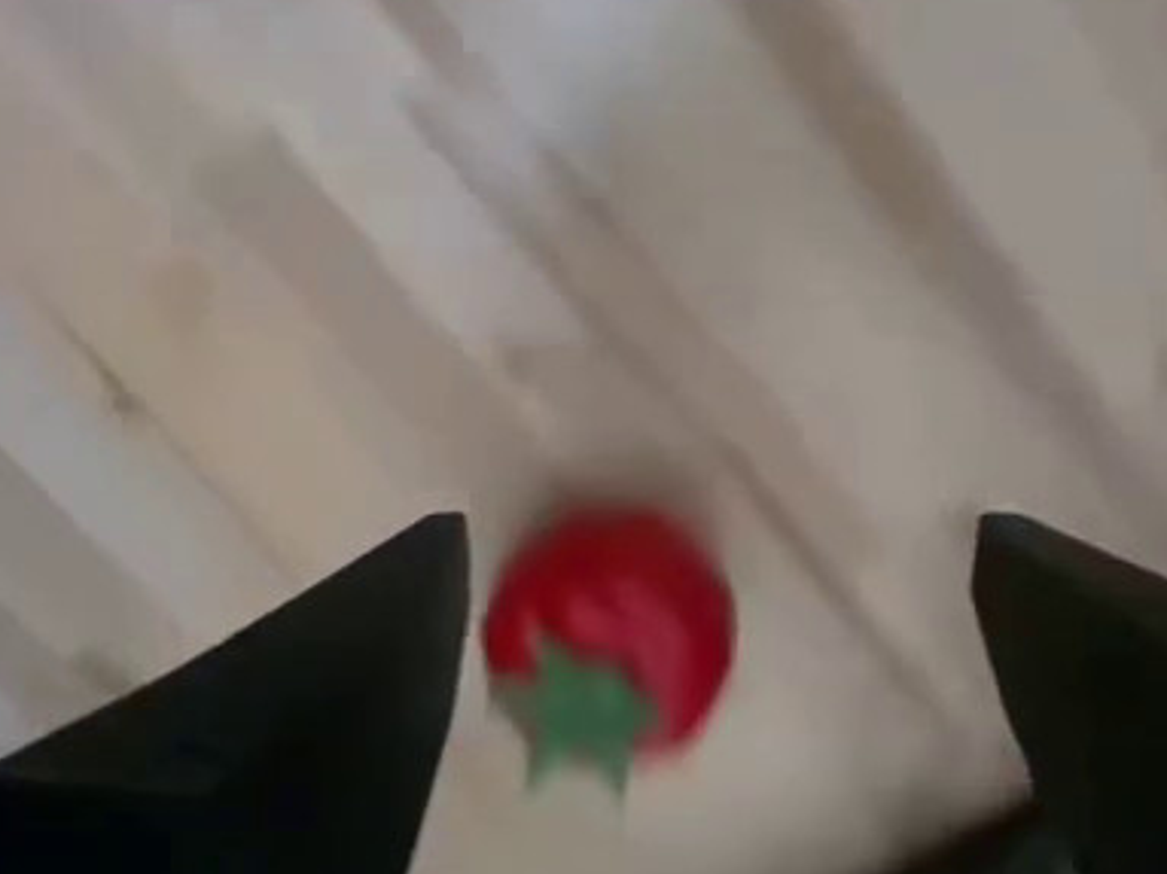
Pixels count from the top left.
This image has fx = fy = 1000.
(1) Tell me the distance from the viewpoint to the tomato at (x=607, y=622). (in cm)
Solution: Around 24.1 cm.
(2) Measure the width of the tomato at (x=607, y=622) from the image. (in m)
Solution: Around 0.063 m.
